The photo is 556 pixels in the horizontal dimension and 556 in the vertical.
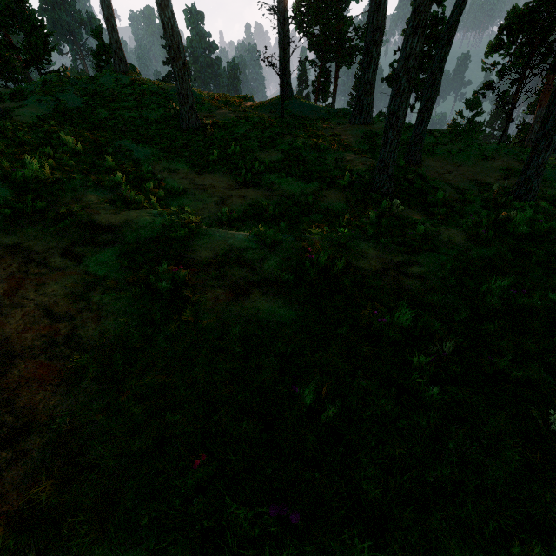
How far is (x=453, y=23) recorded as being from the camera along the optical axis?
10953 mm

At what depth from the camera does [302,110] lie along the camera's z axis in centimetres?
2094

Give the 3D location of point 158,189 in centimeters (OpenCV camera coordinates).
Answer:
(-418, -308, 972)

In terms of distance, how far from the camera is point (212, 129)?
14.2 m

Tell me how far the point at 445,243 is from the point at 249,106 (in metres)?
19.5

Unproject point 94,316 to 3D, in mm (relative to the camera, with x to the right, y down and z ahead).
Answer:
(-2477, 521, 3748)

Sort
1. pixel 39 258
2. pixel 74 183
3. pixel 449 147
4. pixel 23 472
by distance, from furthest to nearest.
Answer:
pixel 449 147 → pixel 74 183 → pixel 39 258 → pixel 23 472

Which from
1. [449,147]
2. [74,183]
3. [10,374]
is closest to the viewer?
[10,374]

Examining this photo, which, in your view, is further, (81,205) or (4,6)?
(4,6)

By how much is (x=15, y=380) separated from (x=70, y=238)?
3305mm

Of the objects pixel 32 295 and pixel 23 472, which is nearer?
pixel 23 472

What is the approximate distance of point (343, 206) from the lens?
9797 mm

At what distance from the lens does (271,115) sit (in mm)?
19156

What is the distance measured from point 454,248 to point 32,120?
1774cm

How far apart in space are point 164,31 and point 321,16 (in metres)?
48.0

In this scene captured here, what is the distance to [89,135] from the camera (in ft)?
39.7

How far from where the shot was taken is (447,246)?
5.61 meters

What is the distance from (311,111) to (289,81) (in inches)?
101

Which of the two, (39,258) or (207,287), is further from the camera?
(39,258)

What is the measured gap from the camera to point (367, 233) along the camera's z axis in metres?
6.01

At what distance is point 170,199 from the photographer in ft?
31.7

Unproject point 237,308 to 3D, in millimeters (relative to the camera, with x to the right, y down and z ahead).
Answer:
(-581, 443, 3996)

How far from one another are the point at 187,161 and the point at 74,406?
12.1 m
